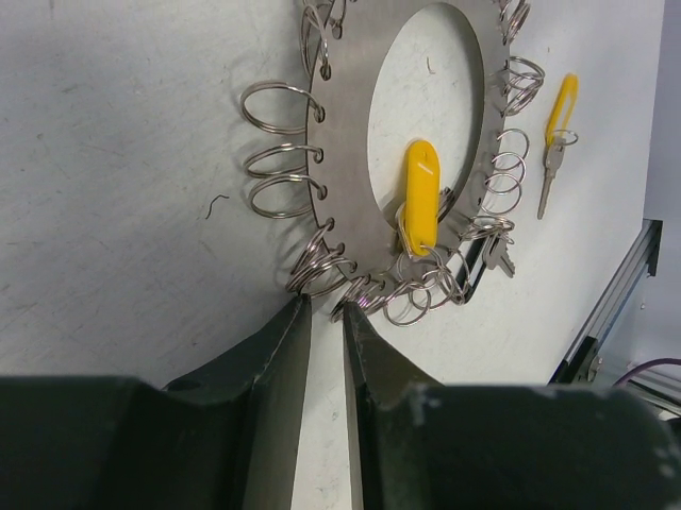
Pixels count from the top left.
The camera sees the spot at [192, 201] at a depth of 11.6 centimetres.
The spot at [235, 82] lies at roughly 11.7 centimetres from the camera.
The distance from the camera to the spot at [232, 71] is 11.5 centimetres.
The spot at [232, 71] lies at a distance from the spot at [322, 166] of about 3.6 centimetres.
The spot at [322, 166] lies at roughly 12.5 centimetres from the camera.
